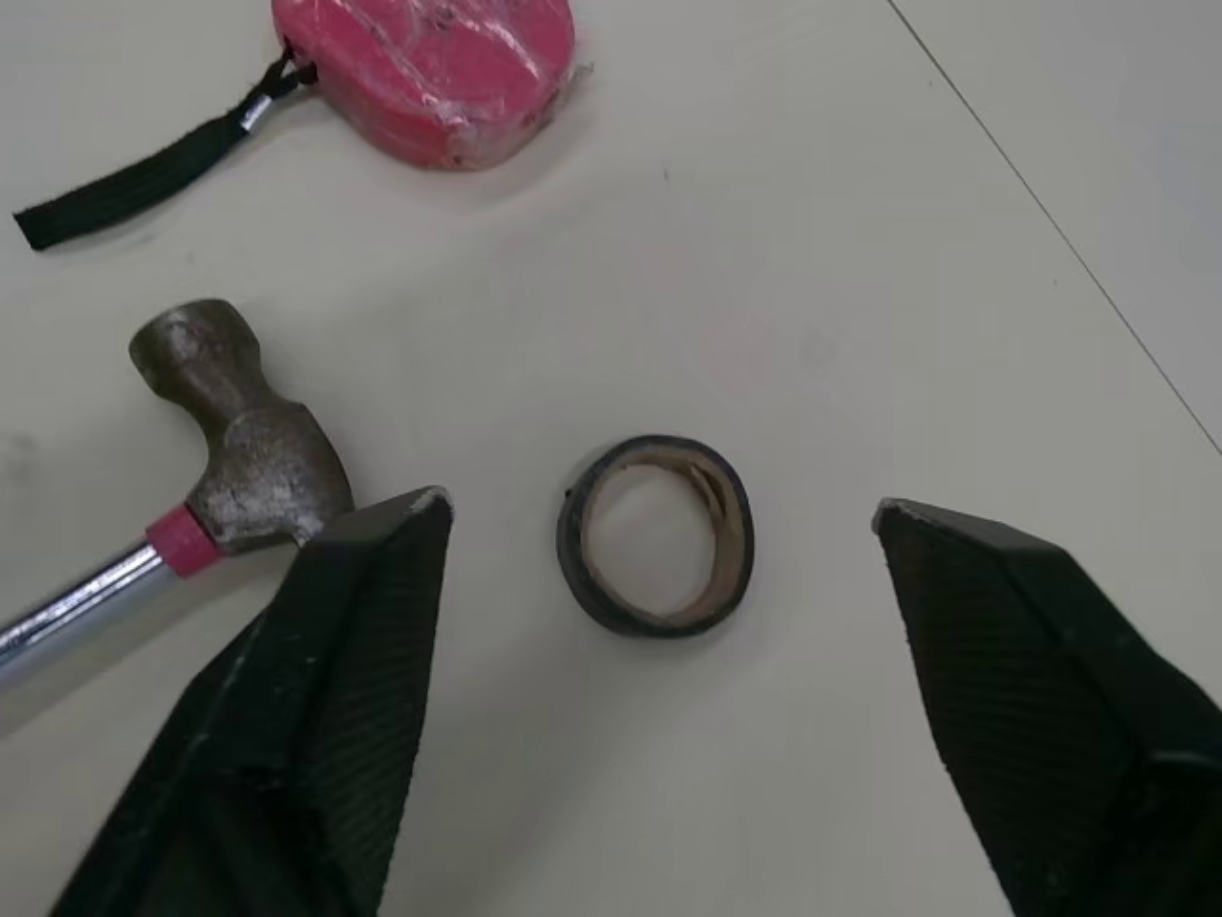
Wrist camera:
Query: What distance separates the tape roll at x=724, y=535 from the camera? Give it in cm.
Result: The depth of the tape roll at x=724, y=535 is 16.2 cm.
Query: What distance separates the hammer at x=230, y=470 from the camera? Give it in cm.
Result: The depth of the hammer at x=230, y=470 is 13.0 cm.
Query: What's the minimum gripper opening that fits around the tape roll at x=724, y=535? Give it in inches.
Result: The breadth of the tape roll at x=724, y=535 is about 1.6 in.
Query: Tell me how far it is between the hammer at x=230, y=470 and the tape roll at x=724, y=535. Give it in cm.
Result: From the hammer at x=230, y=470 to the tape roll at x=724, y=535 it is 9.8 cm.
